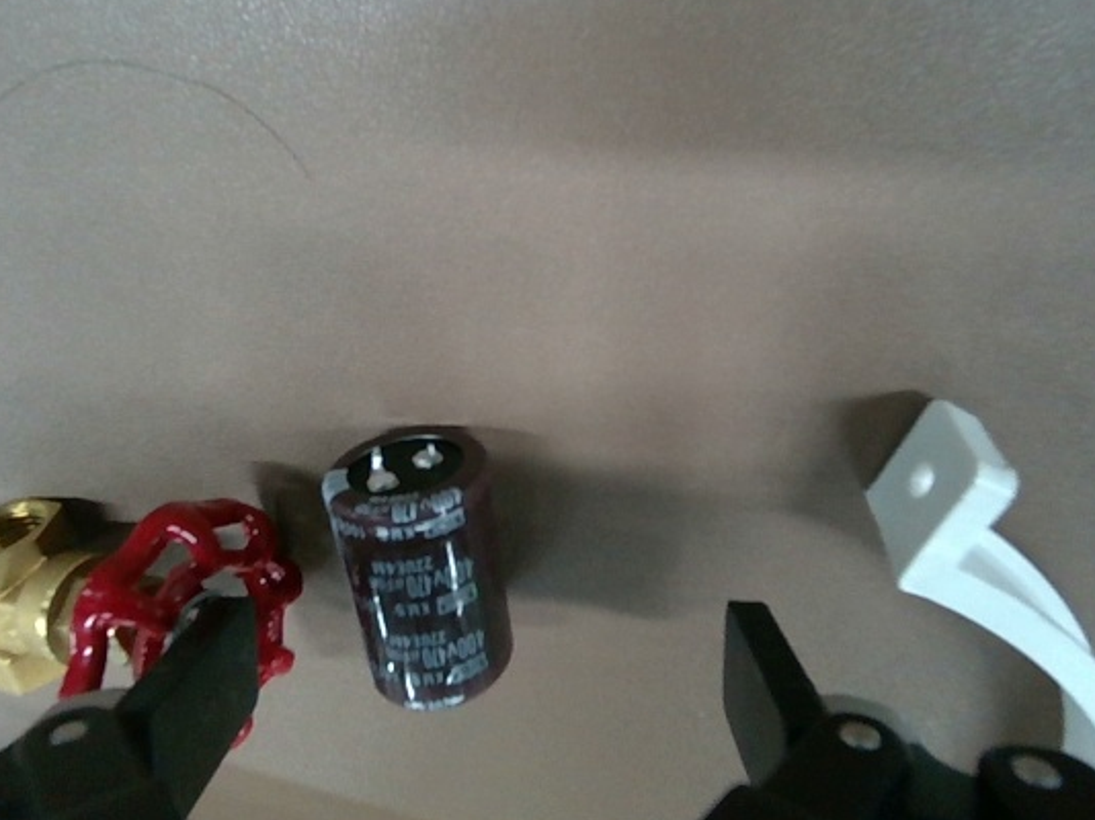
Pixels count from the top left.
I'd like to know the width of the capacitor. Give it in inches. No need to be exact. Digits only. 1
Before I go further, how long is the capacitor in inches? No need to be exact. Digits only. 2
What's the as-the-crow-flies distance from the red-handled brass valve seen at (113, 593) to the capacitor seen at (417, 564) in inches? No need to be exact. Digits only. 2
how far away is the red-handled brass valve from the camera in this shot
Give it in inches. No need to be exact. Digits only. 5
